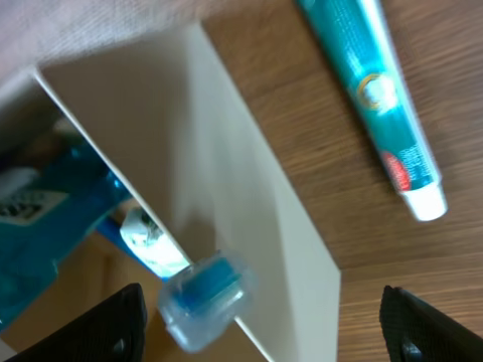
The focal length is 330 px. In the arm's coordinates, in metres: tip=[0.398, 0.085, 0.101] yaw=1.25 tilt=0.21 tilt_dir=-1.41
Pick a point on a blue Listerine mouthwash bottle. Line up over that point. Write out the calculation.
Blue Listerine mouthwash bottle: at (14, 242)
Going straight down, the gripper lands at: (309, 146)
Gap right in the image ≈ -0.099 m
Gap up in the image ≈ -0.003 m
Image right, in the arm's axes = (cos(yaw), sin(yaw)) = (cos(1.25), sin(1.25)) = (0.315, 0.949)
Image up, in the arm's axes = (-sin(yaw), cos(yaw)) = (-0.949, 0.315)
Move = gap right * image right + gap up * image up = -0.099 * (0.315, 0.949) + (-0.003) * (-0.949, 0.315) = (-0.028, -0.095) m
New position = tip + move = (0.398, 0.085) + (-0.028, -0.095) = (0.370, -0.010) m
Distance to move = sqrt((-0.028)^2 + (-0.095)^2) = 0.099 m
Lined up already (within 0.02 m)? 0.099 >= 0.02, so no
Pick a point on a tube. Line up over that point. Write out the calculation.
Tube: at (347, 21)
Going straight down, the gripper lands at: (309, 146)
Gap right in the image ≈ 0.014 m
Gap up in the image ≈ 0.067 m
Image right, in the arm's axes = (cos(yaw), sin(yaw)) = (cos(1.25), sin(1.25)) = (0.315, 0.949)
Image up, in the arm's axes = (-sin(yaw), cos(yaw)) = (-0.949, 0.315)
Move = gap right * image right + gap up * image up = 0.014 * (0.315, 0.949) + 0.067 * (-0.949, 0.315) = (-0.059, 0.034) m
New position = tip + move = (0.398, 0.085) + (-0.059, 0.034) = (0.339, 0.119) m
Distance to move = sqrt((-0.059)^2 + 0.034^2) = 0.068 m
Lined up already (within 0.02 m)? 0.068 >= 0.02, so no
